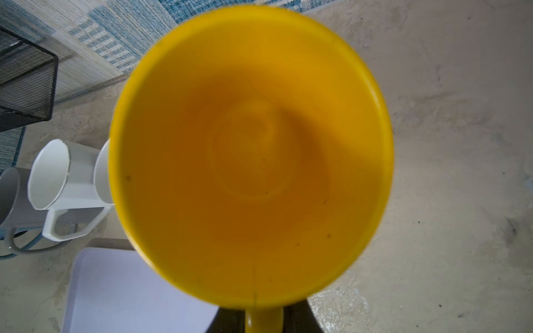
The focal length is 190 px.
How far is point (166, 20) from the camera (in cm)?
32.1
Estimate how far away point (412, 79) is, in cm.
21.3
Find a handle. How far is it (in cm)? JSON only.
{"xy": [263, 320], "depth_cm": 6.0}
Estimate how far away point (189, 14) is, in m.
0.314
